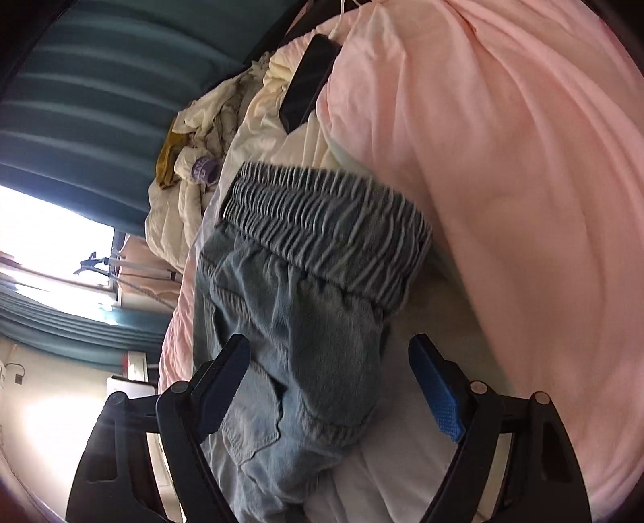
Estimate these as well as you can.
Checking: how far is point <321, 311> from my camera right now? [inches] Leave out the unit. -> 4.2
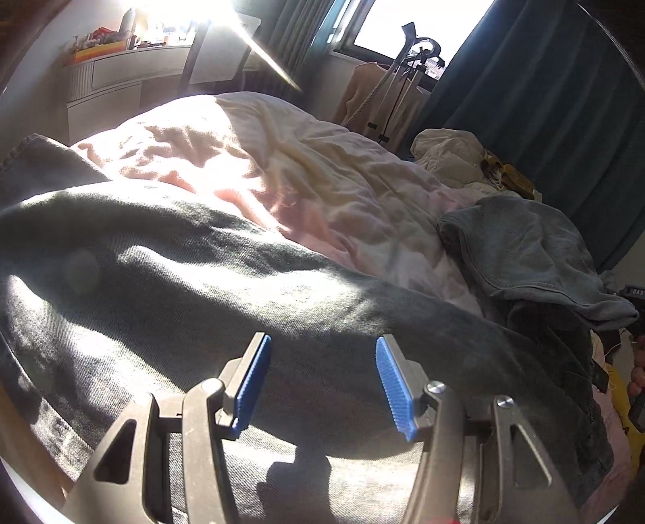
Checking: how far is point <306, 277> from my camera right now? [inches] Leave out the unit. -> 6.3
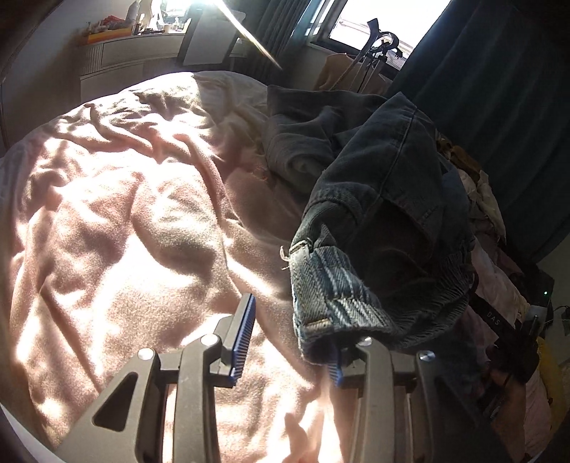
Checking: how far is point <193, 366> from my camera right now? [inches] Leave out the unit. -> 2.4
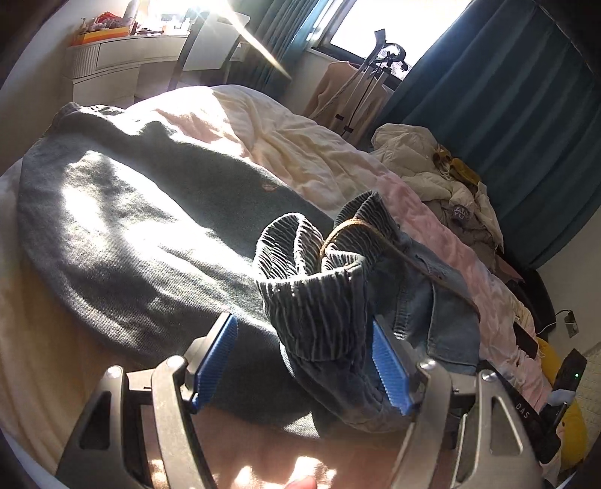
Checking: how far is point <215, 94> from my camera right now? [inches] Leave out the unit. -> 14.2
